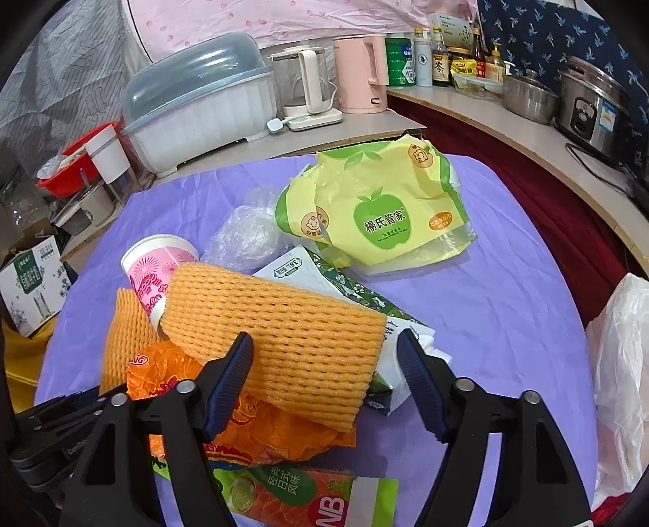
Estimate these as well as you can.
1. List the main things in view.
A paper cup, a yellow textured cloth, several food wrappers, a clear plastic bag, a pink kettle, a lidded dish box, metal pots, bottles and black grippers.
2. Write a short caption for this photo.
Black robot grippers reach over a round table scattered with packaging and a yellow textured cloth in a kitchen.
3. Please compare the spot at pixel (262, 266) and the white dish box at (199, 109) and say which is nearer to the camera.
the spot at pixel (262, 266)
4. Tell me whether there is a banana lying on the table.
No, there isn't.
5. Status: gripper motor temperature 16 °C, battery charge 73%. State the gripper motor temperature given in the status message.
16 °C
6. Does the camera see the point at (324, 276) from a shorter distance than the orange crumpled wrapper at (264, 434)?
no
